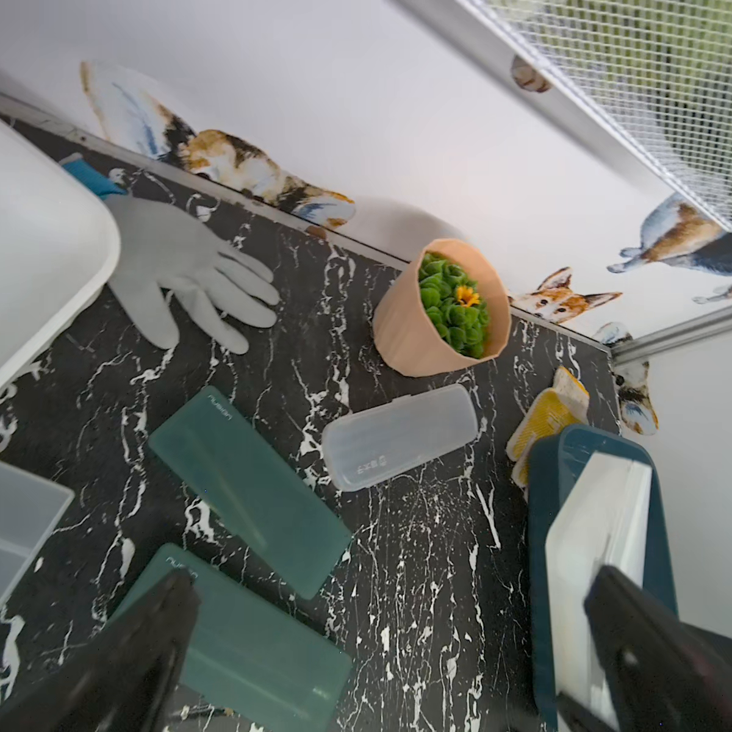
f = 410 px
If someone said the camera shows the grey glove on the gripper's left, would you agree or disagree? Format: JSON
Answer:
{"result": "agree"}
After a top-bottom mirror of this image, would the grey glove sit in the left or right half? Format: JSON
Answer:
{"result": "left"}
